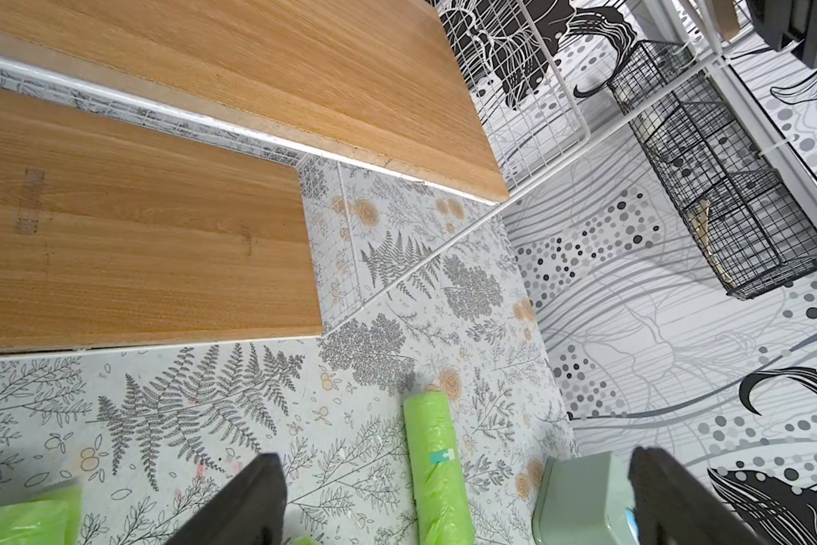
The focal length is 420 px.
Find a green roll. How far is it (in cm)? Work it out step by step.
Pixel: (440, 490)
Edges: (413, 485), (464, 478)
Size in pixels = √((464 − 413)² + (485 − 478)²) = 51 px
Physical size ≈ 5.1 cm
Distance from the camera = focal length × physical size / size in pixels = 420 × 5.1 / 51 = 42.0 cm
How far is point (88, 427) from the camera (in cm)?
27.9
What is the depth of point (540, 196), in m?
0.897
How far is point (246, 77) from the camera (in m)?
0.178
